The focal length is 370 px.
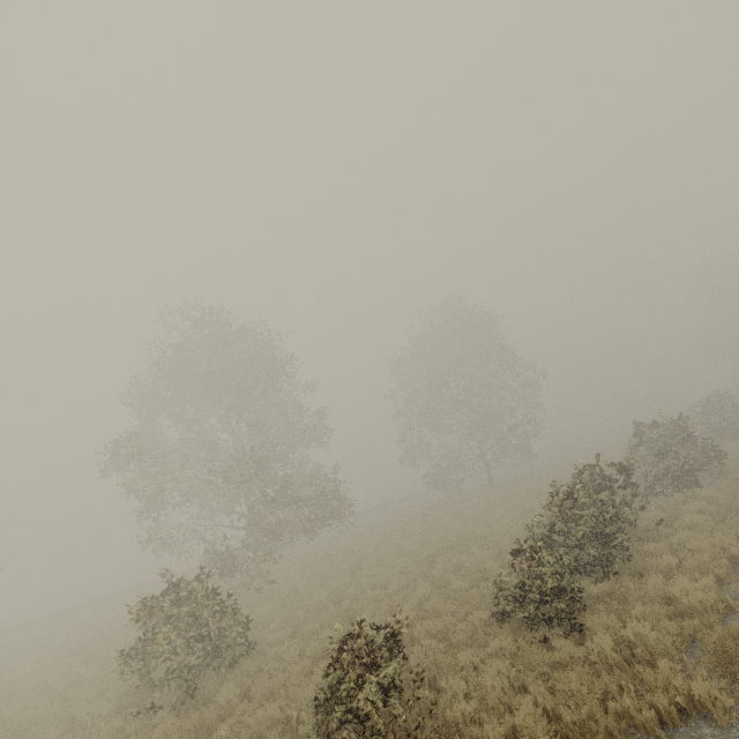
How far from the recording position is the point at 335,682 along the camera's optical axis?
20.8 feet

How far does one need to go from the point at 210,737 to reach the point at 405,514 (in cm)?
2891

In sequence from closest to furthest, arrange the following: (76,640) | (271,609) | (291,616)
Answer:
(291,616) → (271,609) → (76,640)

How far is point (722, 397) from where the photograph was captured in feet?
92.9

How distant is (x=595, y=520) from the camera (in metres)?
10.4

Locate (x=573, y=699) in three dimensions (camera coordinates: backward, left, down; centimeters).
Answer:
(-643, -355, 574)

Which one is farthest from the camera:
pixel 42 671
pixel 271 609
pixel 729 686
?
pixel 42 671

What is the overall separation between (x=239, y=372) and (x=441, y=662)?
19.9 metres

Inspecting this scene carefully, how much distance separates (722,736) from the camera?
5.09 metres

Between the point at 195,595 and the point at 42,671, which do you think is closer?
the point at 195,595

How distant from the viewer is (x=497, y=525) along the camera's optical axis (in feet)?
62.8

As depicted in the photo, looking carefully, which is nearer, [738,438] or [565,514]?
[565,514]

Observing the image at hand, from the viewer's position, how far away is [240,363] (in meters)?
23.2

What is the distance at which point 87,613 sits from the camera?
28.3 metres

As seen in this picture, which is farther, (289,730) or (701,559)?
(701,559)

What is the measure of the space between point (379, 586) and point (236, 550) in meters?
7.76

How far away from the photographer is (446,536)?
21.4 meters

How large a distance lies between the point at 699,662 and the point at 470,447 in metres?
34.9
